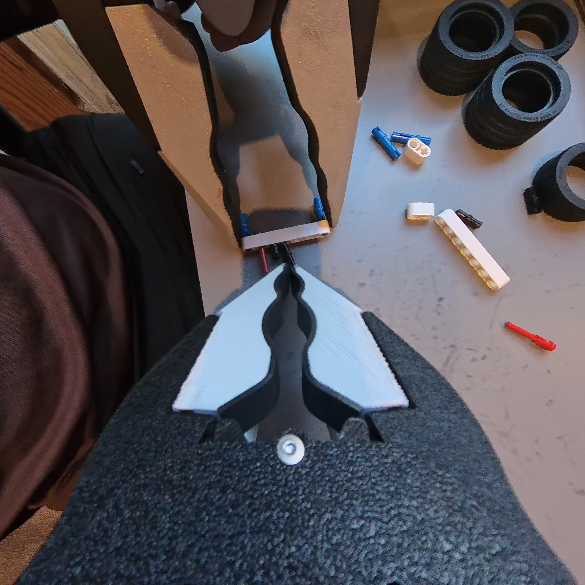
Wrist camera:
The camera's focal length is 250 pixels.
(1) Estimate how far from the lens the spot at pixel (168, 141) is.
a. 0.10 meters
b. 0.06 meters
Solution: a
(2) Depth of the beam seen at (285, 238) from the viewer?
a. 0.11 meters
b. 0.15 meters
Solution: b
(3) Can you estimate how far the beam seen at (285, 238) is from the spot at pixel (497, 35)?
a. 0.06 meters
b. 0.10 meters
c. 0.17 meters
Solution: c
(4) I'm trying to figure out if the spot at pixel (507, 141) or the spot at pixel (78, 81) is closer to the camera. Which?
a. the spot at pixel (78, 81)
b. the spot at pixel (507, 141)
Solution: b
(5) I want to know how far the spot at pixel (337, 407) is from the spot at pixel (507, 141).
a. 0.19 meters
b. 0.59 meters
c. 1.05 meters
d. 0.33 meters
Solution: a
